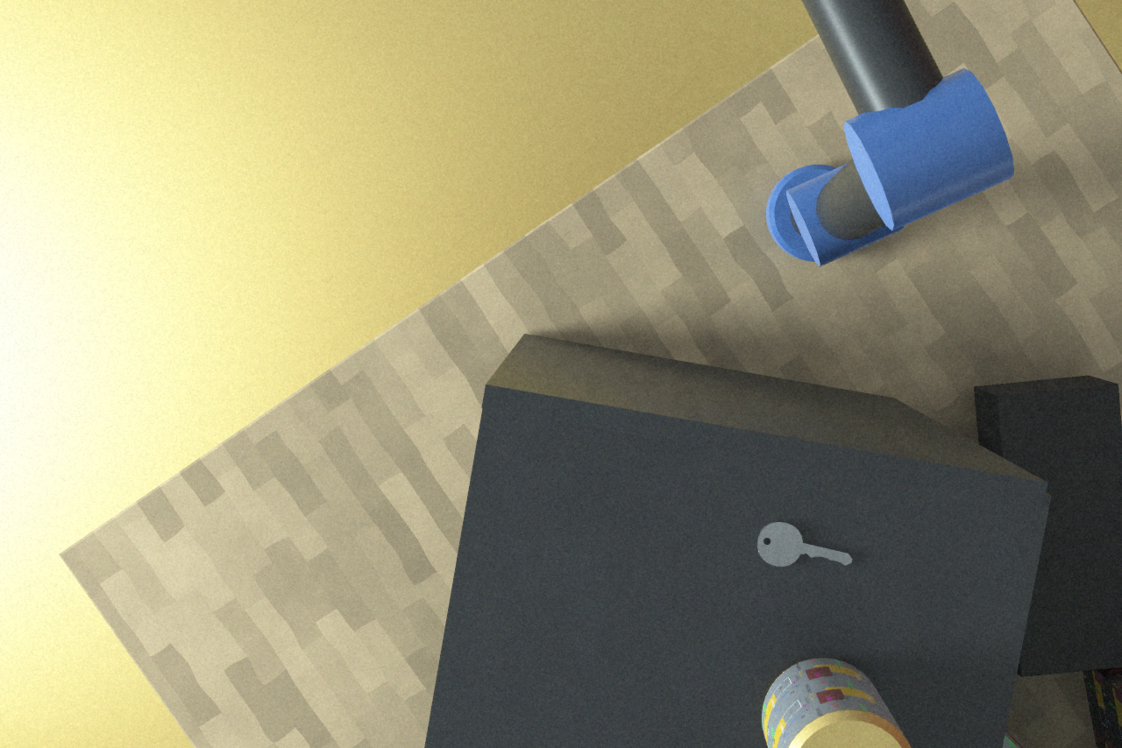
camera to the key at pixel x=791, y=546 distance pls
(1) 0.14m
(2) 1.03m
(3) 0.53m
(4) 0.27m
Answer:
2
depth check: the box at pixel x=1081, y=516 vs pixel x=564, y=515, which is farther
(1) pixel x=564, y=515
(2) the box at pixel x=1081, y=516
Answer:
2
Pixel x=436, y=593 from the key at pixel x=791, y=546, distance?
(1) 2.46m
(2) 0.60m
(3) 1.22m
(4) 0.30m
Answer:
2
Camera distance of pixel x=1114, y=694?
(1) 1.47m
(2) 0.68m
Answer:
1
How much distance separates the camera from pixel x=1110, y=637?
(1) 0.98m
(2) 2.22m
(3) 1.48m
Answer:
3
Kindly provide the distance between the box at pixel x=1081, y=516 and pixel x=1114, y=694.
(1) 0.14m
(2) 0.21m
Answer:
1
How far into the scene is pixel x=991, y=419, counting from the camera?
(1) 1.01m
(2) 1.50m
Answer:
2
